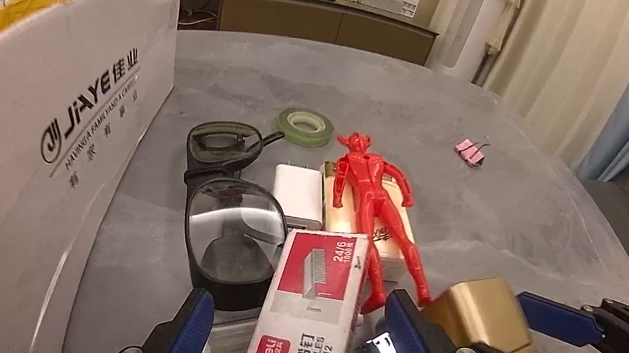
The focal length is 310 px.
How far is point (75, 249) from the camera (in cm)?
12.3
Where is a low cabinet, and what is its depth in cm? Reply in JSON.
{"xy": [324, 14], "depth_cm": 123.2}
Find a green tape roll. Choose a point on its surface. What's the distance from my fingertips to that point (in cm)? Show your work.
Where the fingertips would meet: pixel (298, 292), depth ≈ 13.1 cm
Green tape roll: pixel (304, 127), depth ≈ 26.3 cm
Forward = object depth - fingertip depth = 26.3 - 13.1 = 13.2 cm
Right of the fingertips ≈ 0.6 cm
Down from the fingertips ≈ -11.0 cm
Straight-line distance = sqrt(forward^2 + right^2 + down^2) = sqrt(13.2^2 + 0.6^2 + (-11.0)^2) = 17.2 cm
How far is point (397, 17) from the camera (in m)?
1.39
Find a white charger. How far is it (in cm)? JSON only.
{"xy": [297, 199], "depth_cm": 17.8}
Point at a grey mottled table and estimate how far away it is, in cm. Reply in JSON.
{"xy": [474, 215], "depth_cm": 24.3}
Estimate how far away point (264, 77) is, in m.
0.33
